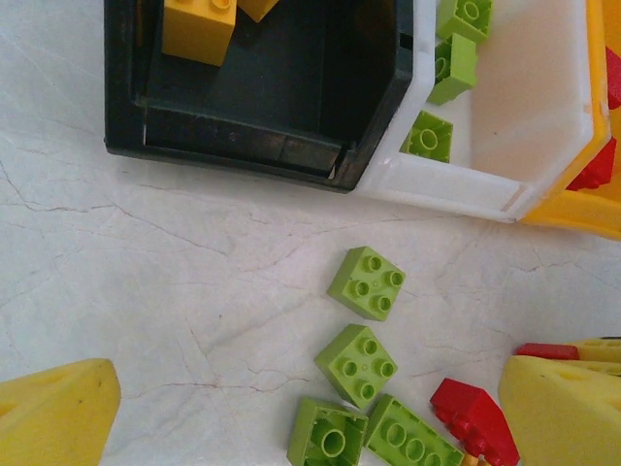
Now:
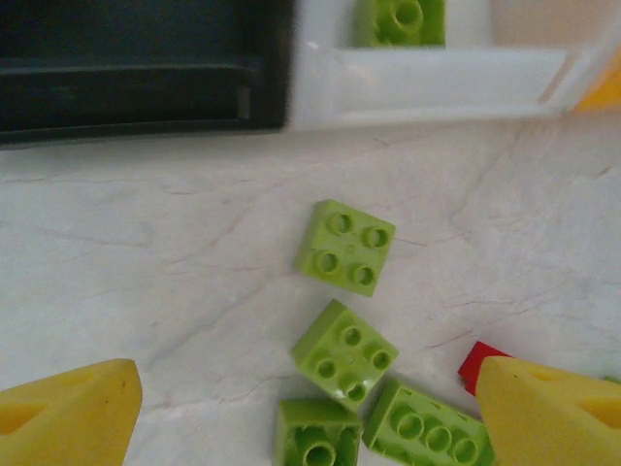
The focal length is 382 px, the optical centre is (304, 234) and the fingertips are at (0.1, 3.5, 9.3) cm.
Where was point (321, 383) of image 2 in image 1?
[341, 382]
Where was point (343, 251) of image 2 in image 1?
[371, 284]
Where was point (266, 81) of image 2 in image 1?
[355, 159]
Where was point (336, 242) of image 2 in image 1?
[368, 276]
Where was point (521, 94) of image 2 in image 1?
[492, 203]
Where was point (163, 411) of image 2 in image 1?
[211, 390]
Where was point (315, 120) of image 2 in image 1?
[373, 190]
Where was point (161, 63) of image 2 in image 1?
[300, 135]
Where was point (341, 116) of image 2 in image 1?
[388, 191]
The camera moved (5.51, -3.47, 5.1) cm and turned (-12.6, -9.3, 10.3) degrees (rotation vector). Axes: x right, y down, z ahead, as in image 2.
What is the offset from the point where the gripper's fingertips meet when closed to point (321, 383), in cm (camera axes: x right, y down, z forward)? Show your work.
Match in image 1: (341, 382)
Lens distortion: small
With the camera's turn undone = (341, 382) rotated by (12.6, 9.3, -10.3) degrees = (419, 281)
Shift in y = 281 - 383 = -102 px
Pixels from centre = 281 - 234 = 47 px
Depth = (focal length * move down - pixels from centre * move ahead) / shift = (382 * (-3.47) - 47 * 5.1) / (-102) = (-1325.54 - 239.7) / (-102) = -1565.24 / (-102) = 15.3 cm
Right of the camera = (x - centre x) * depth / focal length = (321 - 304) * 15.3 / 382 = 0.7 cm
Down from the camera = (y - centre y) * depth / focal length = (383 - 234) * 15.3 / 382 = 6.0 cm
From the fingertips = (right, down, depth) - fingertips = (0.7, 6.0, 15.3) - (0.1, 3.5, 9.3) = (0.6, 2.5, 6.0) cm
Between the fingers? no
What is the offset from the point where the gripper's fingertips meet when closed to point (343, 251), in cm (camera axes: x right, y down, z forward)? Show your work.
Match in image 1: (371, 284)
Lens distortion: small
With the camera's turn undone = (371, 284) rotated by (12.6, 9.3, -10.3) degrees = (438, 181)
Shift in x = 438 - 343 = 95 px
Pixels from centre = 438 - 304 = 134 px
Depth = (focal length * move right - pixels from centre * move ahead) / shift = (382 * 5.51 - 134 * 5.1) / 95 = (2104.82 - 683.4) / 95 = 1421.42 / 95 = 15.0 cm
Right of the camera = (x - centre x) * depth / focal length = (343 - 304) * 15.0 / 382 = 1.5 cm
Down from the camera = (y - centre y) * depth / focal length = (251 - 234) * 15.0 / 382 = 0.7 cm
From the fingertips = (right, down, depth) - fingertips = (1.5, 0.7, 15.0) - (0.1, 3.5, 9.3) = (1.4, -2.8, 5.7) cm
Between the fingers? no
